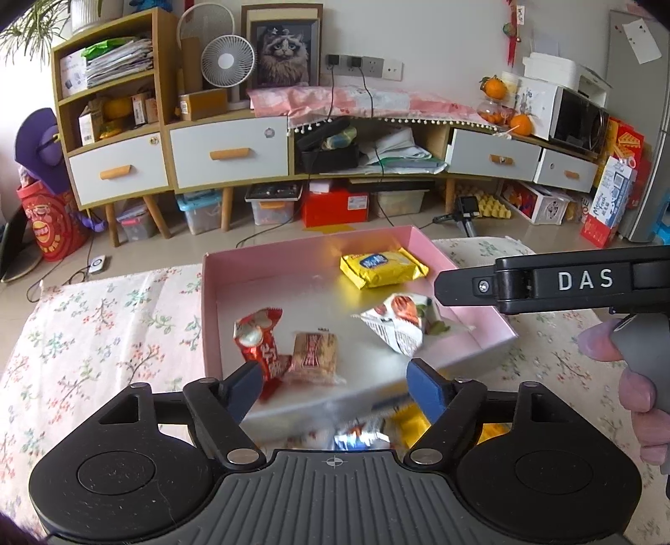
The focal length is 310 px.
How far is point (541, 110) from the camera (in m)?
0.95
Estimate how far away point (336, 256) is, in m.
0.36
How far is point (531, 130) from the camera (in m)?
1.02
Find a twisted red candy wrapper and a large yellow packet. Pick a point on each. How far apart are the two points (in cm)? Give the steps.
Twisted red candy wrapper: pixel (252, 333), depth: about 23.0 cm
Large yellow packet: pixel (385, 267), depth: about 32.9 cm
Difference in the image plane: about 12.8 cm
Depth difference = 32.9 - 23.0 = 9.9 cm
Distance = sqrt(difference in the image plane^2 + depth difference^2) = sqrt(12.8^2 + 9.9^2) = 16.2 cm
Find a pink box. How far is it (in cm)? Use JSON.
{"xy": [296, 277], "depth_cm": 35.3}
